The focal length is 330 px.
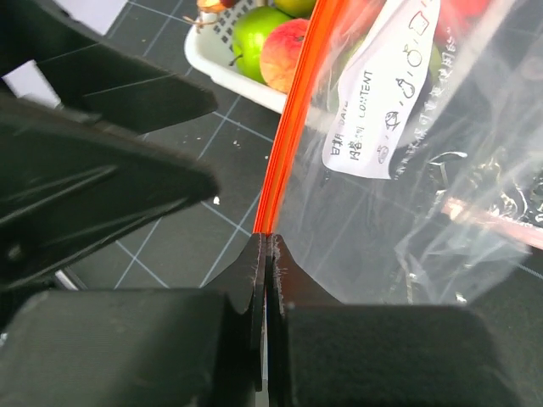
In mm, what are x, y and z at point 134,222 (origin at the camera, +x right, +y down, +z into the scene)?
(-51, 7, 121)

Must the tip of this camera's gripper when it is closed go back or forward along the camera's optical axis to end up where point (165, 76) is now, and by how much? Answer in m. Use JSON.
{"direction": "forward", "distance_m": 0.025}

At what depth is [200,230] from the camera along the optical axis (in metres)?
0.401

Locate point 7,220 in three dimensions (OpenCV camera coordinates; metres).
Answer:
(-0.083, 0.005, 0.102)

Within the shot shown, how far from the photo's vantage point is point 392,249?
1.037 feet

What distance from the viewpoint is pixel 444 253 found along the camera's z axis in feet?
1.001

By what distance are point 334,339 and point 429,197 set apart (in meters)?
0.314

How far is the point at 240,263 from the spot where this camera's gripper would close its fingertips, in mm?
44

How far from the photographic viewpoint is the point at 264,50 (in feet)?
0.922

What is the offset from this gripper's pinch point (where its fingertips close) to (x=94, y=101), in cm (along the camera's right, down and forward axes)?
(-9.3, -7.3, 2.8)

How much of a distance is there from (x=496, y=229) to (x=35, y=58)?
0.355 metres

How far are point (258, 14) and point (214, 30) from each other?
0.062m

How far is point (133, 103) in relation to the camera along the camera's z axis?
0.590 ft

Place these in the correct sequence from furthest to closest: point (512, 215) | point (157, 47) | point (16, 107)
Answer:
point (157, 47) > point (512, 215) > point (16, 107)

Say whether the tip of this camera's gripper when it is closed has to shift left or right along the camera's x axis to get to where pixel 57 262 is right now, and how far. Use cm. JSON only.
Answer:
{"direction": "left", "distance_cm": 7.2}

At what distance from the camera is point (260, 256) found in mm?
113

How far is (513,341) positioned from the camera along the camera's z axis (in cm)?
27.0

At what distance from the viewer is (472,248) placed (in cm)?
29.8

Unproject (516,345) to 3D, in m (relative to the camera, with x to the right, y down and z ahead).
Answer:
(0.199, 0.116, 0.268)

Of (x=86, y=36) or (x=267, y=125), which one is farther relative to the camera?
(x=267, y=125)

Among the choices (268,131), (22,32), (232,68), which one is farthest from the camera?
(268,131)

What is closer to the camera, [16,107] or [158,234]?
[16,107]

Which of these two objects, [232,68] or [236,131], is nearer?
[232,68]

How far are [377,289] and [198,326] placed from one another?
0.310 meters

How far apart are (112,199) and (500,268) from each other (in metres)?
0.312

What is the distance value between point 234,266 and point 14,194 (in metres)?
0.072

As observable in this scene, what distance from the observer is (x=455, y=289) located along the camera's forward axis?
0.296 metres
